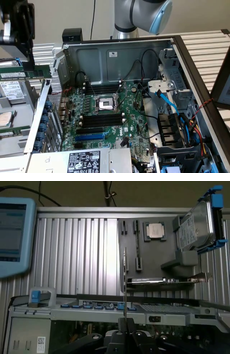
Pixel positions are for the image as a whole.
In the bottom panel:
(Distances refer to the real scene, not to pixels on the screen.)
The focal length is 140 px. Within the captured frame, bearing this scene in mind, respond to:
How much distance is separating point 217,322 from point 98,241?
335 millimetres

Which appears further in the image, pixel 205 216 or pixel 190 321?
pixel 205 216

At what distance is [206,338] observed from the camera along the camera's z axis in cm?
34.2

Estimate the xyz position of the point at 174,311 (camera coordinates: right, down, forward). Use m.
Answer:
(0.111, 0.079, 0.262)

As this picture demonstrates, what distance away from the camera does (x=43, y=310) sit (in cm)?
23.5

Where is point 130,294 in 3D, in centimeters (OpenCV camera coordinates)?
(4.4, 7.1, 39.9)

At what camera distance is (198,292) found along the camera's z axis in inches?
15.75

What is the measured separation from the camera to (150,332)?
37.2 cm

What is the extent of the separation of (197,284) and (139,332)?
0.36 metres

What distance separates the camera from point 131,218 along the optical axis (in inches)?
16.75

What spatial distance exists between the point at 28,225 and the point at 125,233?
0.877 ft

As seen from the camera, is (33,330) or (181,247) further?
(181,247)

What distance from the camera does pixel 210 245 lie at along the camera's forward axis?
0.893 feet

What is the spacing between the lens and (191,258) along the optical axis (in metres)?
0.27

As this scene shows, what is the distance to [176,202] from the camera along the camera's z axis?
1307mm

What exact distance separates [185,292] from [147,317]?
0.22 metres

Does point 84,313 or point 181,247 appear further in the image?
point 181,247
